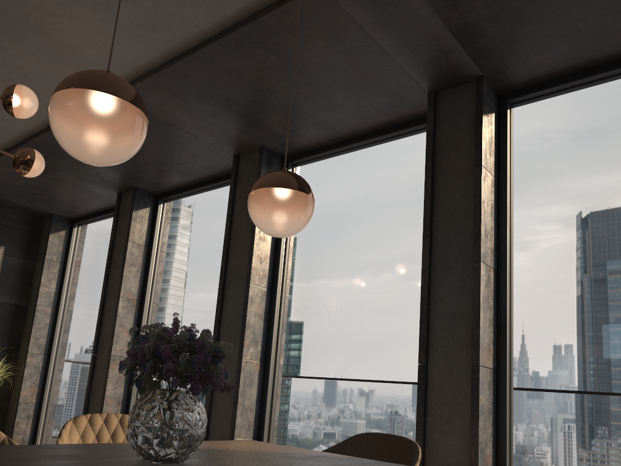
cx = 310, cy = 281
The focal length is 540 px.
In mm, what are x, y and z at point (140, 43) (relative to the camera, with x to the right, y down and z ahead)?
(-1074, -1506, 3381)

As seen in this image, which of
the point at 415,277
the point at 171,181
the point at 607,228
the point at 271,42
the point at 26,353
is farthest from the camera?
the point at 26,353

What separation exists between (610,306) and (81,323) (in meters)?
5.71

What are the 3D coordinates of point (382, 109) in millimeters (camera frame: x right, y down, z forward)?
(519, -1236, 3838)

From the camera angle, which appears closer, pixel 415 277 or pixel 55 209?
pixel 415 277

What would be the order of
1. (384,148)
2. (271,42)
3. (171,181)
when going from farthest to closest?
(171,181)
(384,148)
(271,42)

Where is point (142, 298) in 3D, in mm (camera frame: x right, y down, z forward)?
(-1794, 178, 5710)

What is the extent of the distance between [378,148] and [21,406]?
17.5 feet

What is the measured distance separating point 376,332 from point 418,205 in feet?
3.12

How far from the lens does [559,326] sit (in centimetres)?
304

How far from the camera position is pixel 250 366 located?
4.25 metres

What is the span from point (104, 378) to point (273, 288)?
7.32 ft

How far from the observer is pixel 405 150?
3974 millimetres

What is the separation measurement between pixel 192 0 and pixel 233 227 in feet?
6.53

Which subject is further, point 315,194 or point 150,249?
point 150,249

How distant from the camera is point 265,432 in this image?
425 cm

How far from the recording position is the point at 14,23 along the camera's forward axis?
129 inches

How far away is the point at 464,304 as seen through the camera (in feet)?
10.3

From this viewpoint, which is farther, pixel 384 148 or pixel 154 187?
pixel 154 187

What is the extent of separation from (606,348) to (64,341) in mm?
6038

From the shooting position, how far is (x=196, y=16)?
10.2 ft

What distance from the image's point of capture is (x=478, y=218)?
10.4 ft

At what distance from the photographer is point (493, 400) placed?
3.11 metres
